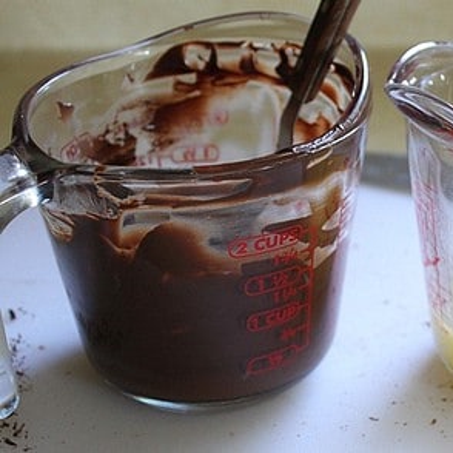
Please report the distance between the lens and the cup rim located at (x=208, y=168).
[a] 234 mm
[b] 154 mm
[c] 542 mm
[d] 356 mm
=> c
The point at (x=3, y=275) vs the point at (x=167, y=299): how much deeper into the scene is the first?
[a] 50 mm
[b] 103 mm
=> b
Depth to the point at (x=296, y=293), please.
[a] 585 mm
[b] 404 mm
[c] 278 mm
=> a
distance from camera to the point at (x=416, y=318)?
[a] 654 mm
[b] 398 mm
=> a
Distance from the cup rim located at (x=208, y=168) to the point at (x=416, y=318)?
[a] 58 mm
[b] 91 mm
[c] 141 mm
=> c
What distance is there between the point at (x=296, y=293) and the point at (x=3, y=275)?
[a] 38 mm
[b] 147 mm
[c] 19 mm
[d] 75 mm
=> b
